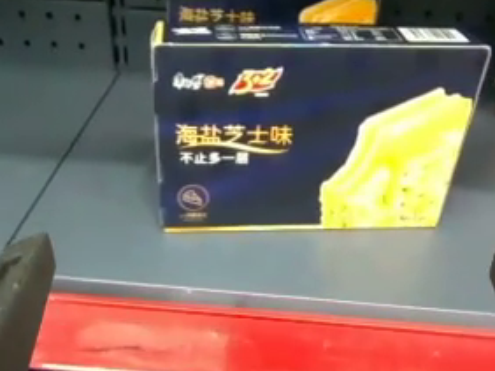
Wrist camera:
(1) Measure the width of the navy box at (315, 115) from the image. Answer in inches.
Solution: 4.2 inches
(2) What's the span of the navy box at (315, 115) along its longest direction (inches)?
Solution: 6.3 inches
(3) the depth at the navy box at (315, 115) (inches)?
Solution: 11.3 inches
